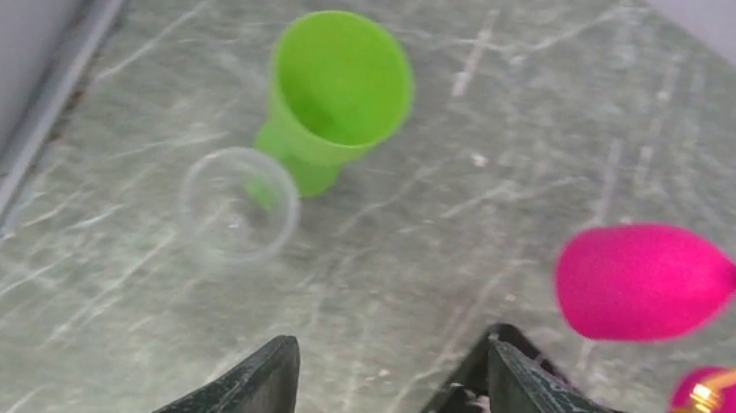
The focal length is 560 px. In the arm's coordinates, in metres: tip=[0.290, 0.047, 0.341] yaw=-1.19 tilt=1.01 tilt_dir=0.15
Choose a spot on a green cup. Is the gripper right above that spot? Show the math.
Green cup: pixel (343, 84)
Spot straight below the gripper: (269, 337)
Offset right in the image ~ 0.033 m
Offset up in the image ~ 0.171 m
Image right, in the arm's axes = (cos(yaw), sin(yaw)) = (cos(-1.19), sin(-1.19)) = (0.372, -0.928)
Image up, in the arm's axes = (-sin(yaw), cos(yaw)) = (0.928, 0.372)
Move = offset right * image right + offset up * image up = 0.033 * (0.372, -0.928) + 0.171 * (0.928, 0.372) = (0.171, 0.033) m
Target = tip + move = (0.290, 0.047) + (0.171, 0.033) = (0.461, 0.080) m
Length of the move = sqrt(0.171**2 + 0.033**2) = 0.174 m
Lined up (within 0.02 m)? 0.174 >= 0.02, so no
